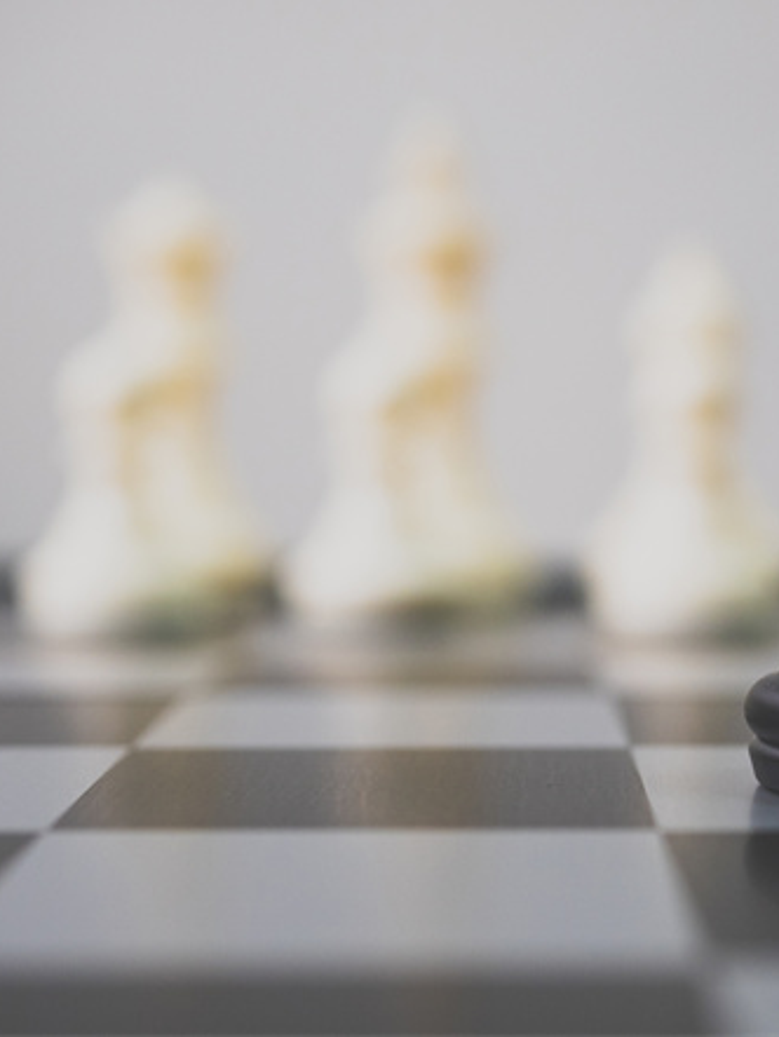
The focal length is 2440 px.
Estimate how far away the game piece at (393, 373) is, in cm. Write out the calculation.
Edges: (402, 136), (469, 604)
Physical span ≈ 7.6 cm
Apparent span = √((469 − 402)² + (604 − 136)²) = 473 px
Depth = focal length × physical span / apparent span = 2440 × 7.6 / 473 = 39.2 cm
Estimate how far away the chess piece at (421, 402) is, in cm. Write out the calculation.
Edges: (405, 133), (466, 604)
Physical span ≈ 7.6 cm
Apparent span = √((466 − 405)² + (604 − 133)²) = 475 px
Depth = focal length × physical span / apparent span = 2440 × 7.6 / 475 = 39.0 cm
